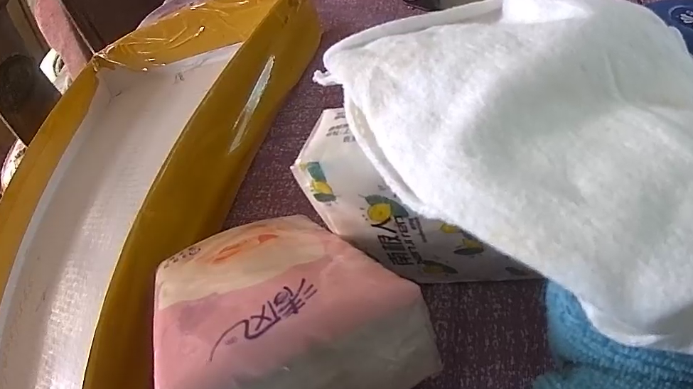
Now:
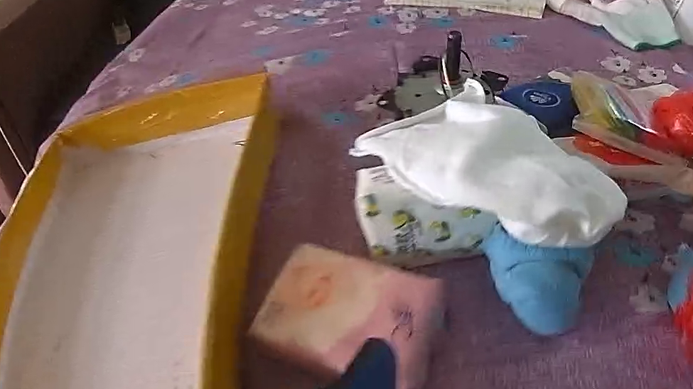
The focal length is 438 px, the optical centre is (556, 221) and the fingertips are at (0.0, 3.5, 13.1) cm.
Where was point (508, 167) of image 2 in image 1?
[592, 135]
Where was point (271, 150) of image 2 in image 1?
[295, 71]
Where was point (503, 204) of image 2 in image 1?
[553, 241]
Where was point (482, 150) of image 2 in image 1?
[532, 84]
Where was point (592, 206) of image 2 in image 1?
out of view
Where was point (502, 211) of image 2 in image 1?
[547, 261]
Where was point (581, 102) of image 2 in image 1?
out of view
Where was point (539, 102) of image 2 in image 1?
out of view
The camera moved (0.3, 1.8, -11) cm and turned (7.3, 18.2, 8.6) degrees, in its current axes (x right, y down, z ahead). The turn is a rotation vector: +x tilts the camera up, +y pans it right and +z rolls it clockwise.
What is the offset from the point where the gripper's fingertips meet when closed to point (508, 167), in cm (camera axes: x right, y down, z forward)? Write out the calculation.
Match in image 1: (592, 135)
Lens distortion: small
Corrected for the turn = (592, 135) rotated by (-7.3, -18.2, -8.6) degrees = (442, 197)
Shift in x = 442 - 508 = -66 px
Pixels from centre = 442 - 556 = -114 px
Depth = (focal length * move right - pixels from centre * move ahead) / shift = (438 * 0.3 - (-114) * (-11)) / (-66) = (131.4 - 1254) / (-66) = -1122.6 / (-66) = 17.0 cm
Right of the camera = (x - centre x) * depth / focal length = (508 - 556) * 17.0 / 438 = -1.9 cm
Down from the camera = (y - centre y) * depth / focal length = (167 - 221) * 17.0 / 438 = -2.1 cm
Offset = (right, down, depth) - fingertips = (-1.9, -2.1, 17.0) - (0.0, 3.5, 13.1) = (-1.9, -5.6, 3.9) cm
Would closing now pinch that exact spot? no
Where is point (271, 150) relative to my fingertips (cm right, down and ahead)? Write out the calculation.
Match in image 1: (295, 71)
Lens distortion: large, but it mostly cancels out here
Corrected for the turn = (295, 71) rotated by (-7.3, -18.2, -8.6) degrees = (45, 158)
Shift in x = 45 - 271 = -226 px
Pixels from centre = 45 - 556 = -511 px
Depth = (focal length * move right - pixels from centre * move ahead) / shift = (438 * 0.3 - (-511) * (-11)) / (-226) = (131.4 - 5621) / (-226) = -5489.6 / (-226) = 24.3 cm
Right of the camera ≈ -19.0 cm
Down from the camera ≈ -4.7 cm
Offset = (right, down, depth) - fingertips = (-19.0, -4.7, 24.3) - (0.0, 3.5, 13.1) = (-19.0, -8.2, 11.2) cm
Would closing now pinch that exact spot? no
